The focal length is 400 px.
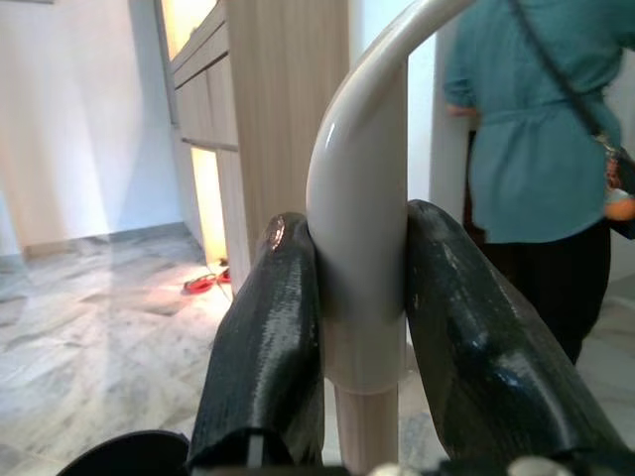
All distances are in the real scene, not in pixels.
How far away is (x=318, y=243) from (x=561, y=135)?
953mm

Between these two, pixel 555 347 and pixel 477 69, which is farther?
pixel 477 69

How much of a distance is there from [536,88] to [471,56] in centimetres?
17.0

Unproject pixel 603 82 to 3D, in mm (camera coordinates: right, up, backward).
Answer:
(601, 310, -840)

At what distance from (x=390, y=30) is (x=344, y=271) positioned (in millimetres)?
44

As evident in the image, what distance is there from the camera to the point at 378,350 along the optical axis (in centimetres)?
9.0

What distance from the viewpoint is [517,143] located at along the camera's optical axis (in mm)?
890

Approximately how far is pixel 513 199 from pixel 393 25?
954 millimetres

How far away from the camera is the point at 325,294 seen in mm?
86

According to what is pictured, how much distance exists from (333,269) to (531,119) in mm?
949

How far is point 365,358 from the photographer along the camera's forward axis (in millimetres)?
91

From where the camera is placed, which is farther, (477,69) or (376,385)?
(477,69)

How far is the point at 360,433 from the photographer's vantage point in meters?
0.107

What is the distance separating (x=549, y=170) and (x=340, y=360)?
933 mm

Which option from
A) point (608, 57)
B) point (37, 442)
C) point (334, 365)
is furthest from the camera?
point (37, 442)

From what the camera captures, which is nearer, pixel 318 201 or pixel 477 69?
pixel 318 201

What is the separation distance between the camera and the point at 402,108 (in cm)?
7.3

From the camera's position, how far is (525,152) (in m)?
0.883

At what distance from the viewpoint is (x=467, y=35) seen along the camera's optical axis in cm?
92.8

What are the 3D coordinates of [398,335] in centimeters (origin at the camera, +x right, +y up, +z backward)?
(1.8, -2.4, -9.1)

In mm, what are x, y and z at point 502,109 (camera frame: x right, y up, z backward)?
(422, 276, -909)

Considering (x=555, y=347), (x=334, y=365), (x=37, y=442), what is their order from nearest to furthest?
(x=555, y=347) → (x=334, y=365) → (x=37, y=442)

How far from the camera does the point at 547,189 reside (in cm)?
87.3
